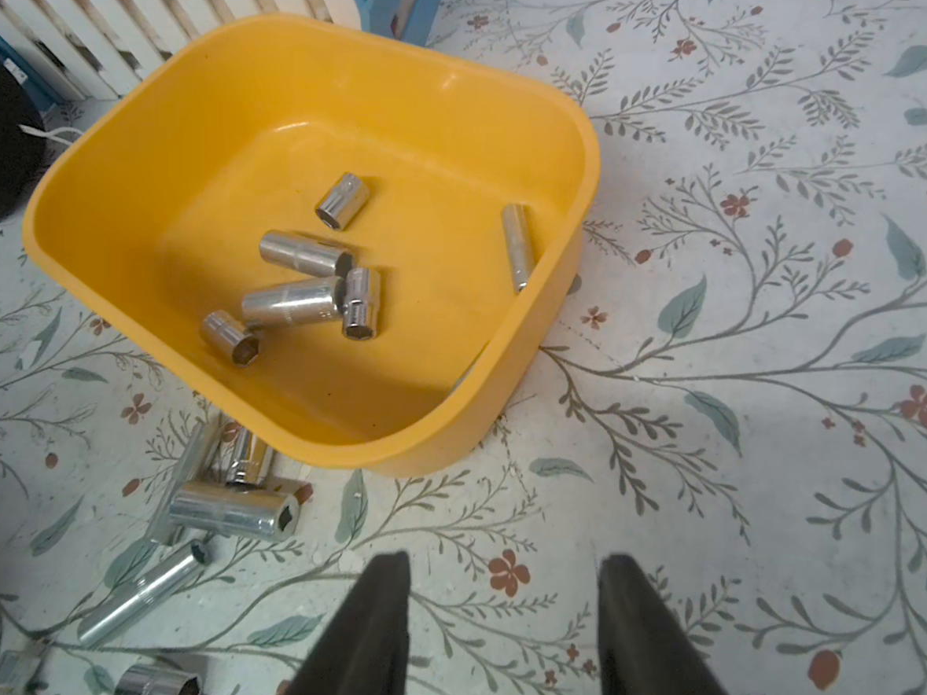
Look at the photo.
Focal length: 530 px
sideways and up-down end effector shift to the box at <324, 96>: left 105 millimetres, up 43 millimetres
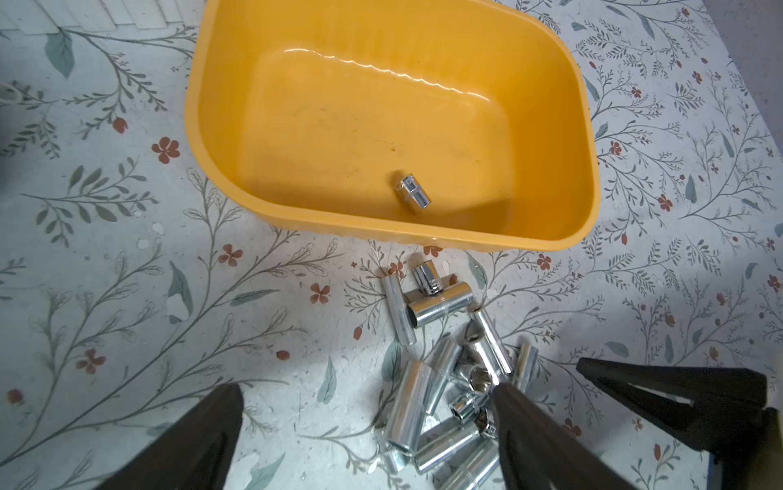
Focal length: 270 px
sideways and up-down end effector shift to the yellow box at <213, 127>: left 87 millimetres, up 73 millimetres
